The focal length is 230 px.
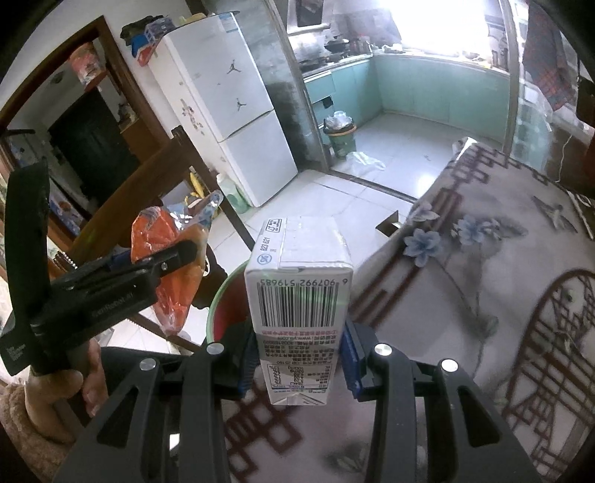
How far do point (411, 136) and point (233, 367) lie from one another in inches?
91.64

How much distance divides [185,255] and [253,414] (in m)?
0.203

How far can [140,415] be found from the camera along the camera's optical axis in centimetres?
4.0

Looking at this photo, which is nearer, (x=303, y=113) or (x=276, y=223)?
(x=276, y=223)

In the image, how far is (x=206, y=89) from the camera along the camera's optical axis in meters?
1.011

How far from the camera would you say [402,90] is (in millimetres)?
1844

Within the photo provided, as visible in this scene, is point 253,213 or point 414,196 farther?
point 253,213

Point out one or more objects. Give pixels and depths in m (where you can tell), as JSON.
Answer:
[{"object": "milk carton", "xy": [298, 297], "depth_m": 0.084}, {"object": "bin", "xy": [227, 297], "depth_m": 0.473}, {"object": "counter", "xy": [427, 61]}]

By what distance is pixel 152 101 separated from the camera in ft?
3.875

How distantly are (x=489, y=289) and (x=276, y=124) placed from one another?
5.353 ft

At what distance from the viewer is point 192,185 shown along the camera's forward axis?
71.20 inches

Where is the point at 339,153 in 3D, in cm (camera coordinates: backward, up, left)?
(-176.3, 80.9, -34.2)

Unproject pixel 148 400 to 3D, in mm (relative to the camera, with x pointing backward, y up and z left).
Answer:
(-47, -46, 46)

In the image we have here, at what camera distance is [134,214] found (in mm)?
398

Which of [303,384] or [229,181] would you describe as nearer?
[303,384]

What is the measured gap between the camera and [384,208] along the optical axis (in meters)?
1.349

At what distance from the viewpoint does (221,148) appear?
4.344 feet

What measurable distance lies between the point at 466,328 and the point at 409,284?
9.6 centimetres
